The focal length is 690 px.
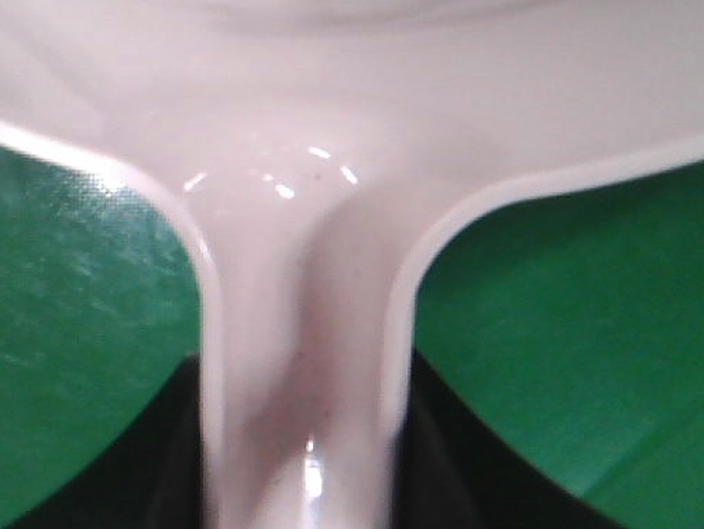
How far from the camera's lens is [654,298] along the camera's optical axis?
176 millimetres

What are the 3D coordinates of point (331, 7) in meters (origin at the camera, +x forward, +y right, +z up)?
(0.139, -0.004, 0.053)

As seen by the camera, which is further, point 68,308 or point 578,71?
point 68,308

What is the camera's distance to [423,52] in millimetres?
142

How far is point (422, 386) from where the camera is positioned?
0.10 meters

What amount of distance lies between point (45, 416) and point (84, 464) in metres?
0.02

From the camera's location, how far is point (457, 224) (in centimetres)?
10.3

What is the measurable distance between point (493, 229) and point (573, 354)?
4.2 centimetres

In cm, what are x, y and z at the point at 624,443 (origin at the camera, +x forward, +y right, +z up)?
(19.7, 7.3, -4.8)

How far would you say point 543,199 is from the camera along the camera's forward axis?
16.4 centimetres

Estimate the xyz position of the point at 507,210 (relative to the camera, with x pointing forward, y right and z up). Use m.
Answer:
(0.165, 0.036, 0.013)

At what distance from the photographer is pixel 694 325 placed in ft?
0.59

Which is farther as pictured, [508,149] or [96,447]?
[96,447]

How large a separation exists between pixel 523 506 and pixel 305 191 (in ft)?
0.19

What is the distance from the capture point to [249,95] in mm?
139

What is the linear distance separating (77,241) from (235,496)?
113 millimetres

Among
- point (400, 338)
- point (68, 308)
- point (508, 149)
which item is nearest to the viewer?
point (400, 338)

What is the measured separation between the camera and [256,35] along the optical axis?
13.9 centimetres

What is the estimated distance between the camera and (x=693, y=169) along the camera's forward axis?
161 millimetres

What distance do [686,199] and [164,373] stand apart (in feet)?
0.45

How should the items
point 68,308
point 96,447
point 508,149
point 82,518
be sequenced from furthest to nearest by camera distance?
point 96,447 > point 68,308 > point 508,149 > point 82,518

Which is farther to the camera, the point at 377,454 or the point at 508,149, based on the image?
the point at 508,149

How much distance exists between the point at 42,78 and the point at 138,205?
0.04 m
